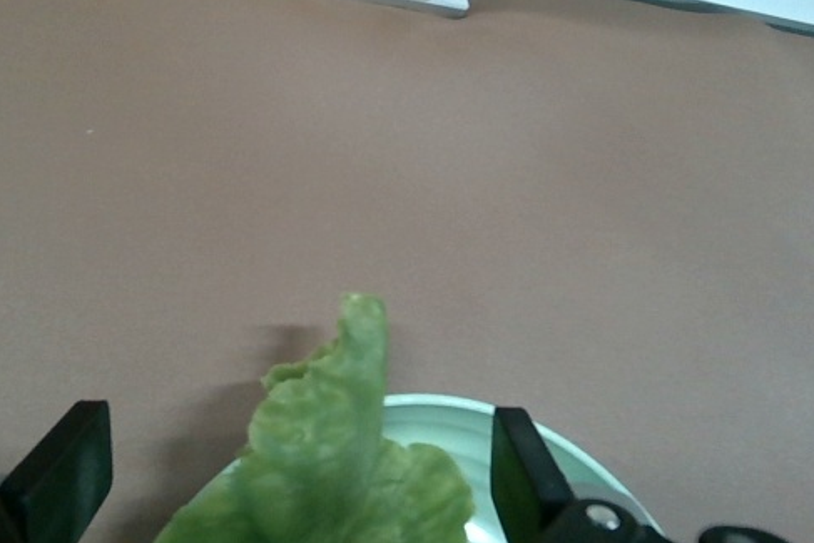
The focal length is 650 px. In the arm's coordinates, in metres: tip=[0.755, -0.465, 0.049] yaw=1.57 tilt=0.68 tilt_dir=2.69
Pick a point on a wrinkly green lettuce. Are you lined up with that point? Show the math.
Wrinkly green lettuce: pixel (320, 485)
Where the gripper would land if lowered vertically: (298, 439)
Error right in the picture: about 0.007 m
Error up in the picture: about -0.010 m
Picture right, in the arm's axes = (cos(yaw), sin(yaw)) = (cos(1.57), sin(1.57)) = (0.001, 1.000)
Picture up, in the arm's axes = (-sin(yaw), cos(yaw)) = (-1.000, 0.001)
Move = error right * picture right + error up * picture up = 0.007 * (0.001, 1.000) + (-0.010) * (-1.000, 0.001) = (0.010, 0.007) m
New position = tip + move = (0.755, -0.465) + (0.010, 0.007) = (0.765, -0.458) m
Distance to move = sqrt(0.010^2 + 0.007^2) = 0.012 m
Lined up (within 0.02 m)? 0.012 < 0.02, so yes
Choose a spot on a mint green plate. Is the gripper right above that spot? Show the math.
Mint green plate: pixel (447, 406)
Where the gripper would land if lowered vertically: (298, 439)
Error right in the picture: about 0.052 m
Error up in the picture: about 0.014 m
Picture right, in the arm's axes = (cos(yaw), sin(yaw)) = (cos(1.57), sin(1.57)) = (0.001, 1.000)
Picture up, in the arm's axes = (-sin(yaw), cos(yaw)) = (-1.000, 0.001)
Move = error right * picture right + error up * picture up = 0.052 * (0.001, 1.000) + 0.014 * (-1.000, 0.001) = (-0.014, 0.052) m
New position = tip + move = (0.755, -0.465) + (-0.014, 0.052) = (0.741, -0.413) m
Distance to move = sqrt((-0.014)^2 + 0.052^2) = 0.054 m
Lined up (within 0.02 m)? 0.054 >= 0.02, so no
